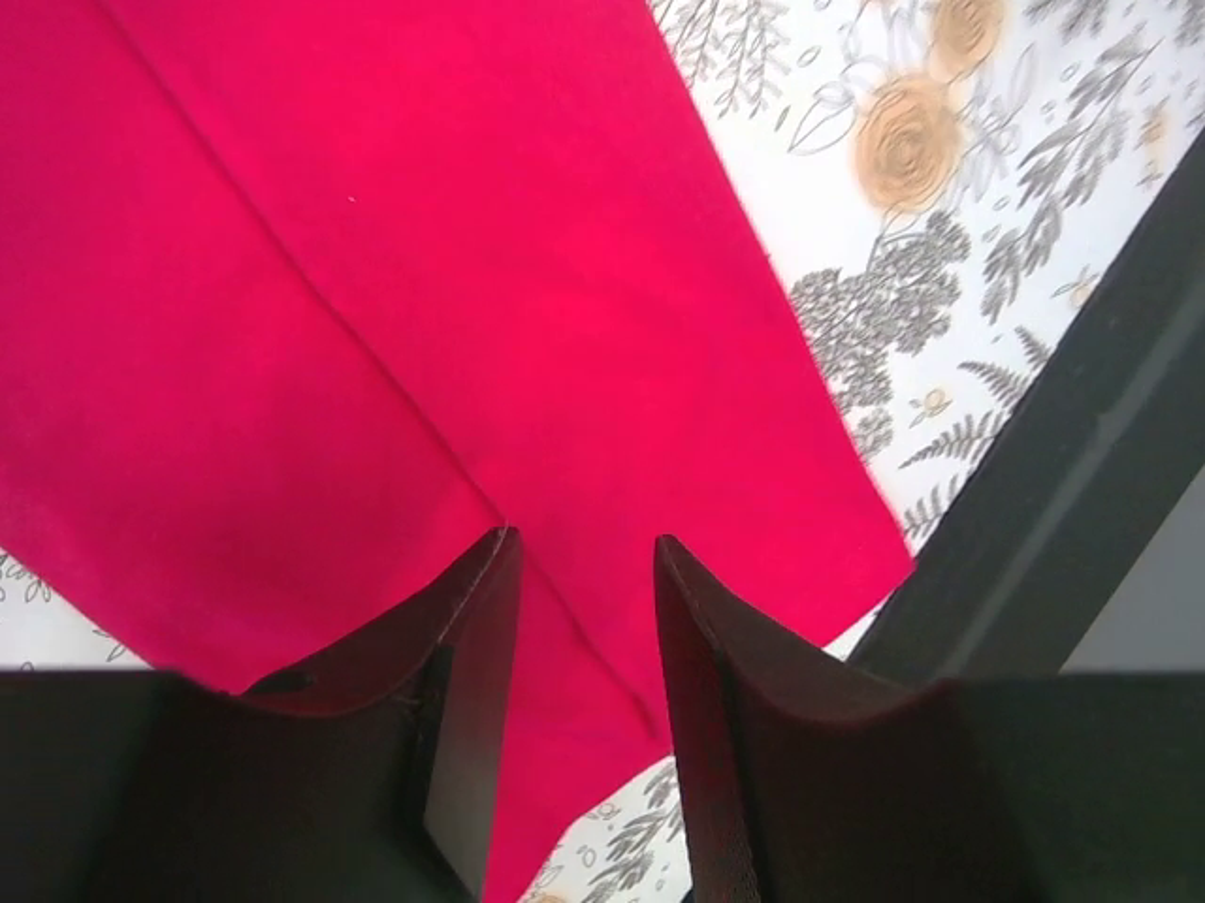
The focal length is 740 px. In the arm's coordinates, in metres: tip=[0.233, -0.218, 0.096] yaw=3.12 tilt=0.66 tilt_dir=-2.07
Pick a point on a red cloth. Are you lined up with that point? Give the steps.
Red cloth: pixel (379, 281)
Where the gripper would land if lowered straight down: (495, 446)
Gap right in the image ≈ -0.030 m
Gap up in the image ≈ 0.048 m
Image right, in the arm's axes = (cos(yaw), sin(yaw)) = (cos(3.12), sin(3.12)) = (-1.000, 0.022)
Image up, in the arm's axes = (-sin(yaw), cos(yaw)) = (-0.022, -1.000)
Move = gap right · image right + gap up · image up = -0.030 · (-1.000, 0.022) + 0.048 · (-0.022, -1.000) = (0.029, -0.049) m
New position = tip + move = (0.233, -0.218) + (0.029, -0.049) = (0.262, -0.267) m
Distance to move = √(0.029² + (-0.049)²) = 0.057 m
Lined up (within 0.02 m)? 0.057 ≥ 0.02, so no
